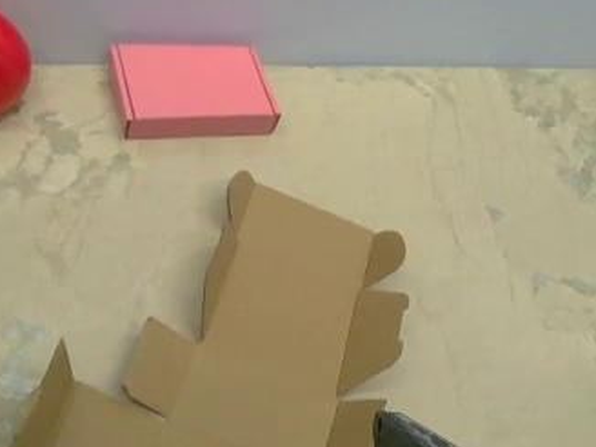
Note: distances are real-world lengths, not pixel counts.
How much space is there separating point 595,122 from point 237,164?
1.314 feet

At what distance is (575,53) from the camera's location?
805 millimetres

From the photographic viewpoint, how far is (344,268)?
561 millimetres

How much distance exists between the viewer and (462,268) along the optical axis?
1.973 feet

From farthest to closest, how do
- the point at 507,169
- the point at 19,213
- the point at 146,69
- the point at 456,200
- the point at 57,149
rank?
the point at 507,169
the point at 456,200
the point at 146,69
the point at 57,149
the point at 19,213

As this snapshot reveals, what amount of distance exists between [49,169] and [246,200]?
15.3 centimetres

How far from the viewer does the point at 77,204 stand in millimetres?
514

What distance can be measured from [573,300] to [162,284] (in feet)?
1.142

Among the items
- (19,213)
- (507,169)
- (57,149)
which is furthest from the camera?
(507,169)

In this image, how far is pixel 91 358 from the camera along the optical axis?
44.7cm

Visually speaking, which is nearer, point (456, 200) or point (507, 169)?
point (456, 200)

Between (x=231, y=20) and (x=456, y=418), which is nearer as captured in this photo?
(x=456, y=418)

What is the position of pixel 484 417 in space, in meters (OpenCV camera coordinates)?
(0.135, 0.141, 0.524)

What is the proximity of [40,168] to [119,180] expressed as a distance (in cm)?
5.9

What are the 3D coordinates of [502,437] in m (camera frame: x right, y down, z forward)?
(0.147, 0.155, 0.519)

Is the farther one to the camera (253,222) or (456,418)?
(253,222)

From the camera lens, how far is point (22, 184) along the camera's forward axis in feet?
1.666

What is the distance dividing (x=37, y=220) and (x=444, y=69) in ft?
1.448

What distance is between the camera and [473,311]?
57.9cm

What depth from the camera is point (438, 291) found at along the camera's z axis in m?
0.579

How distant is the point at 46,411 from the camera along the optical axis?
1.253 ft

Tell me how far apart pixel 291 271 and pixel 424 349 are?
0.378 feet

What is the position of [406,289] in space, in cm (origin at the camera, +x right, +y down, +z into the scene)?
(8.3, 5.3, 56.9)
